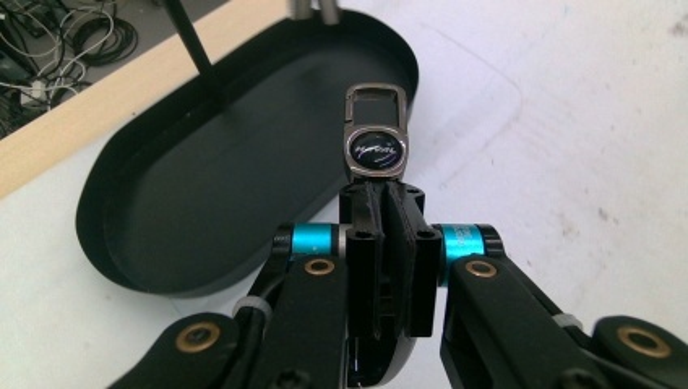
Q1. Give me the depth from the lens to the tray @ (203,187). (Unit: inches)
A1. ~11.4 inches

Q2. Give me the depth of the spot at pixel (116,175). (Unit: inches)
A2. ~11.3 inches

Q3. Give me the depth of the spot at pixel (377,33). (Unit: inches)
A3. ~12.9 inches

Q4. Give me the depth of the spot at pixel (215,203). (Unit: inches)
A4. ~11.2 inches

